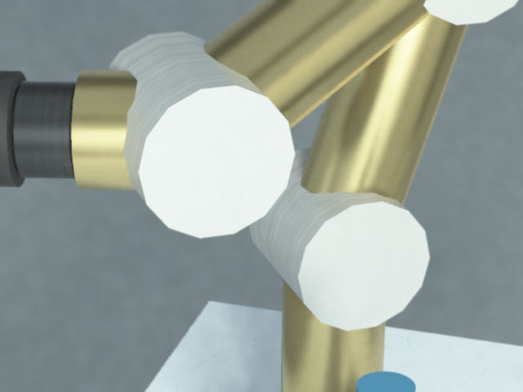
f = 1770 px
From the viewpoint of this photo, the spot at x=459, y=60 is 508 centimetres away.
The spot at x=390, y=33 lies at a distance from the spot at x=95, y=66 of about 388 centimetres.
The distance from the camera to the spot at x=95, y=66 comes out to 501 centimetres.
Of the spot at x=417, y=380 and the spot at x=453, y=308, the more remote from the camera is the spot at x=453, y=308.
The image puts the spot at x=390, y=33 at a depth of 117 centimetres.
